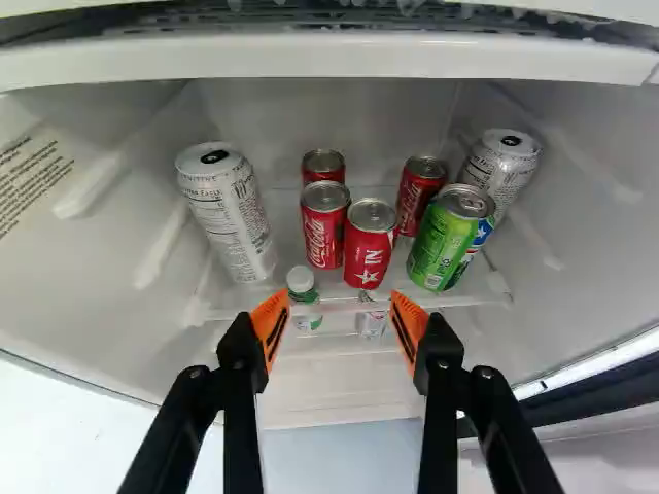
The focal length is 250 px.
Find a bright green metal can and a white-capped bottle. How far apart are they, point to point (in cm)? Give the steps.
Bright green metal can: at (443, 242), depth ≈ 24.5 cm
White-capped bottle: at (300, 280), depth ≈ 36.1 cm
Difference in the image plane ≈ 16.8 cm
Depth difference = 36.1 - 24.5 = 11.6 cm
Total distance = √(difference in the image plane² + depth difference²) = √(16.8² + 11.6²) = 20.4 cm
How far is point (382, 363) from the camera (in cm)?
60.6
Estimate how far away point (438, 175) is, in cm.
29.8
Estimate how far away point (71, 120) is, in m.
0.156
